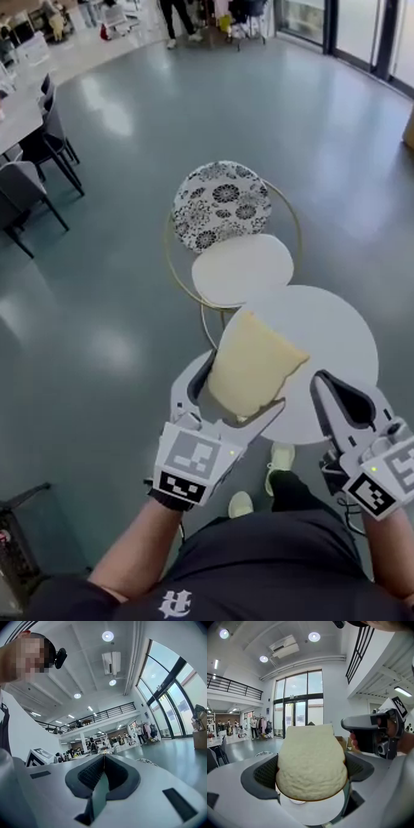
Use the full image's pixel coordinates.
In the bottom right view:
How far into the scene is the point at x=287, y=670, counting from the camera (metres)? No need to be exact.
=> about 3.17 metres
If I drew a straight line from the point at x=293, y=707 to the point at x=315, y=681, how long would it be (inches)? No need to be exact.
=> about 81 inches
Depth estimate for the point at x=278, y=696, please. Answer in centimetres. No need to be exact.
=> about 390 centimetres
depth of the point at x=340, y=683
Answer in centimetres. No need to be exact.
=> about 258 centimetres
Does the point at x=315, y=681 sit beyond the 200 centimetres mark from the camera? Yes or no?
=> yes
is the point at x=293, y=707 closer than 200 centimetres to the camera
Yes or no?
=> no
